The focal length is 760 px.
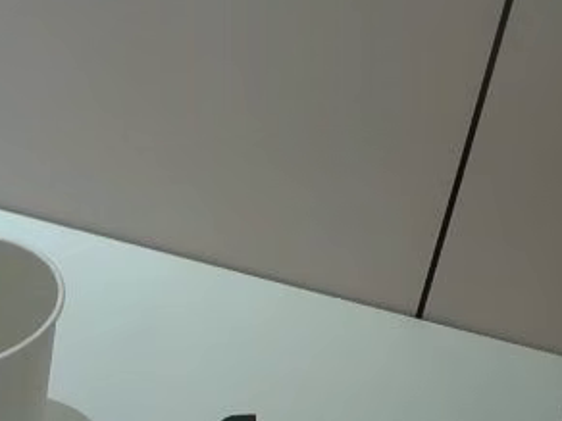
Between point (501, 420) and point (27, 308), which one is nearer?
point (27, 308)

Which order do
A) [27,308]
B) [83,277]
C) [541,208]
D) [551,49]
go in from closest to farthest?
1. [27,308]
2. [551,49]
3. [541,208]
4. [83,277]

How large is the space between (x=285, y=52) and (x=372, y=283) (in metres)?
0.163

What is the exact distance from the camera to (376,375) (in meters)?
0.457

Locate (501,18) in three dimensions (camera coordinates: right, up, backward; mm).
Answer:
(118, 104, -394)

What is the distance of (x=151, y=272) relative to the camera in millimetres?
515

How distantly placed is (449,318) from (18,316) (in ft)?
0.898

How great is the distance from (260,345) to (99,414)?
102mm

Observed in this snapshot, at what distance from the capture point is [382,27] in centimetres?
41.6

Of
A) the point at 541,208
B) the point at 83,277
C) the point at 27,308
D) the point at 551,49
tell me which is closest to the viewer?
the point at 27,308

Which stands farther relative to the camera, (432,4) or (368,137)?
(368,137)

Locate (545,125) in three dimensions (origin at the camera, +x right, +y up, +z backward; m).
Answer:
(0.150, 0.048, -0.414)

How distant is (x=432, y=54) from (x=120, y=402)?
0.253m

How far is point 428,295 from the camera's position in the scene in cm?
49.4

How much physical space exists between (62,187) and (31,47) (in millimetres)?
97

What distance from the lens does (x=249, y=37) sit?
443 mm

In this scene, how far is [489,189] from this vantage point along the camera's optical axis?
444 mm

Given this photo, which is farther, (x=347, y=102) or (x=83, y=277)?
(x=83, y=277)

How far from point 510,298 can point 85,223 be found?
0.292 metres

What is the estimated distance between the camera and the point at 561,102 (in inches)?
15.96

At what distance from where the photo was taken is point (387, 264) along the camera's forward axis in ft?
1.611

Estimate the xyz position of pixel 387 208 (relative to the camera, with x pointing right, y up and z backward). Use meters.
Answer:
(0.067, 0.001, -0.471)

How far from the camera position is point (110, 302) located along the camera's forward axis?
1.590ft
